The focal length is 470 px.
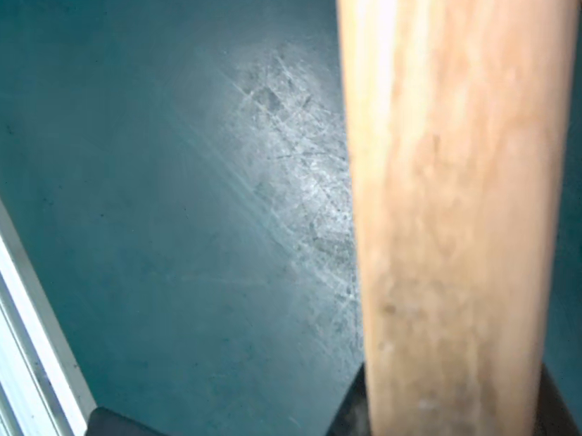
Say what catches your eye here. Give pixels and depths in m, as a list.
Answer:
- hoe (446, 94): 0.051 m

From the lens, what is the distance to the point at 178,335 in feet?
0.913

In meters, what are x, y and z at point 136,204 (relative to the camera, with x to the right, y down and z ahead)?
(-0.072, -0.009, 0.277)

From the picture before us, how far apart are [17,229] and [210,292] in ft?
0.393

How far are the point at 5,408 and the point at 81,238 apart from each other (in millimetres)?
104

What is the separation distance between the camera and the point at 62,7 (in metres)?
0.279

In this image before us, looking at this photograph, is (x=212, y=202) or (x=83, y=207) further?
(x=83, y=207)

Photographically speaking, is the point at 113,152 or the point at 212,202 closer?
the point at 212,202

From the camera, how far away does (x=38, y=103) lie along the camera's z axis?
297 mm

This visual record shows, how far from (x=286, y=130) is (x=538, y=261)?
0.181 metres

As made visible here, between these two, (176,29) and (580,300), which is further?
(176,29)

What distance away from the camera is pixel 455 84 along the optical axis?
0.050 m

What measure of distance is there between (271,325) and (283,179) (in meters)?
0.066

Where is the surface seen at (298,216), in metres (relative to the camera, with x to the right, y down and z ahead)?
(0.005, -0.001, 0.235)

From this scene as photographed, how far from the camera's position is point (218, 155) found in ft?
0.821

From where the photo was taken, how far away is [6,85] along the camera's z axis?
0.305 m

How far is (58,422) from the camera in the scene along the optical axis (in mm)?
324

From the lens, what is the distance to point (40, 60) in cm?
29.2
